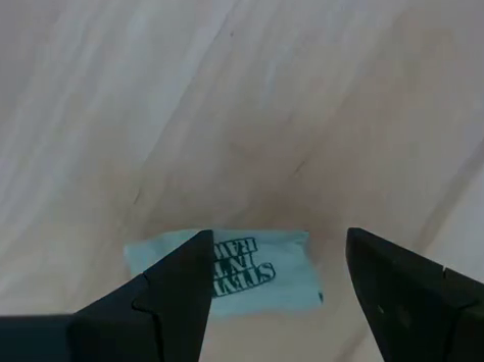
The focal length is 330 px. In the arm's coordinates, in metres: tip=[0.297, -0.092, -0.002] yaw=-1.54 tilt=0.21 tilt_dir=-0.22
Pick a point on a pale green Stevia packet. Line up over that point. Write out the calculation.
Pale green Stevia packet: pixel (232, 272)
Going straight down, the gripper lands at: (276, 234)
Error right in the image ≈ -0.015 m
Error up in the image ≈ -0.013 m
Image right, in the arm's axes = (cos(yaw), sin(yaw)) = (cos(-1.54), sin(-1.54)) = (0.031, -1.000)
Image up, in the arm's axes = (-sin(yaw), cos(yaw)) = (1.000, 0.031)
Move = error right × image right + error up × image up = -0.015 × (0.031, -1.000) + (-0.013) × (1.000, 0.031) = (-0.013, 0.015) m
Target = tip + move = (0.297, -0.092) + (-0.013, 0.015) = (0.284, -0.077) m
Length of the move = √((-0.013)² + 0.015²) = 0.01985 m
Already lined up (within 0.02 m)? 0.01985 < 0.02, so yes
